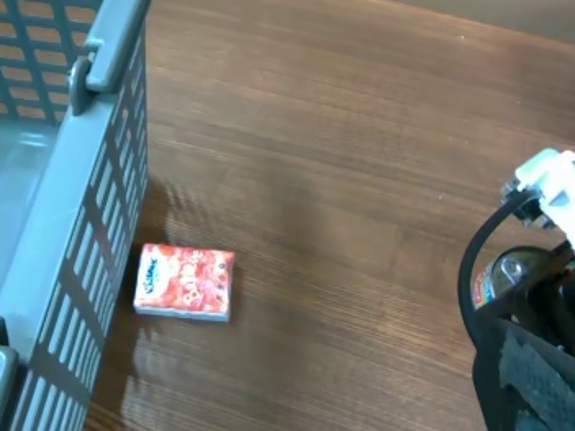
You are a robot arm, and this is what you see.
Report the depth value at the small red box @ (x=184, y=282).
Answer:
408 millimeters
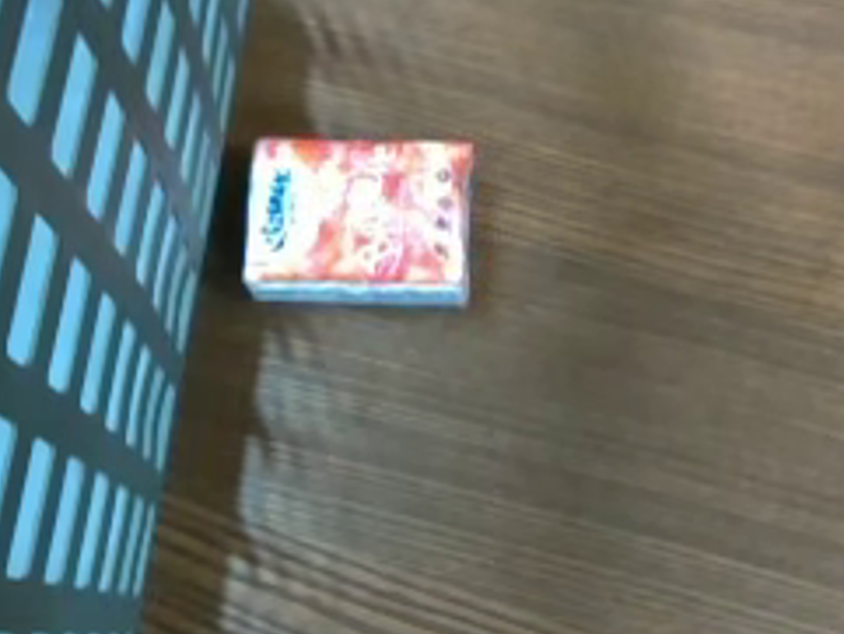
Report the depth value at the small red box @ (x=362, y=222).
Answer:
371 millimeters
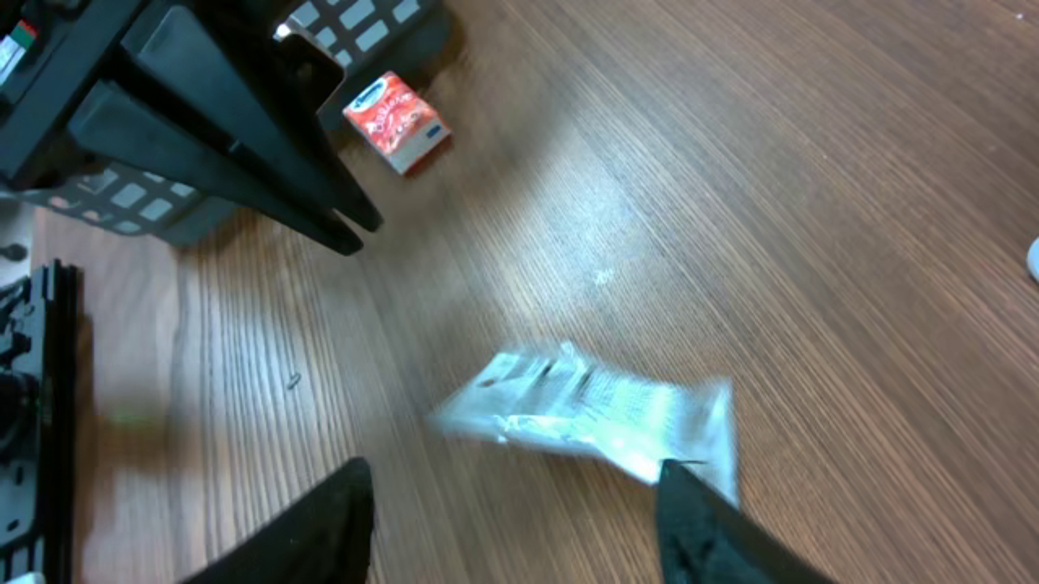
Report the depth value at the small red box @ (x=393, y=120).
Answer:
391 millimeters
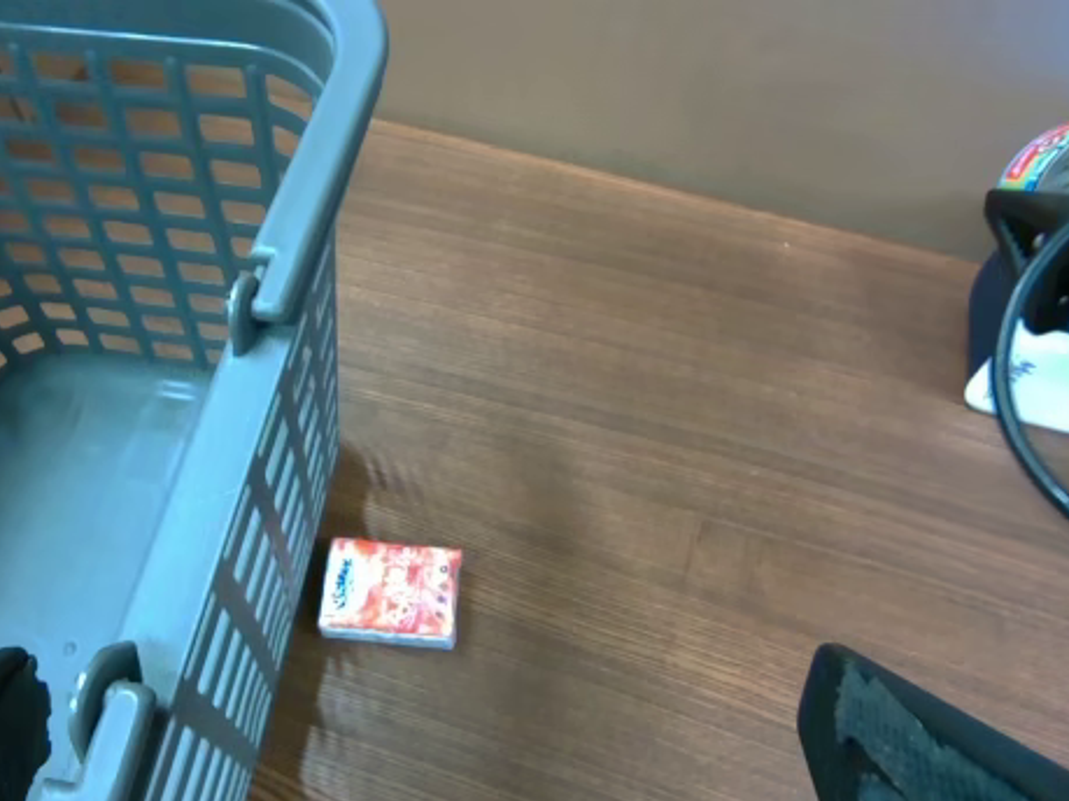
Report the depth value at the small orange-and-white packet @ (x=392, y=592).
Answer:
408 millimeters
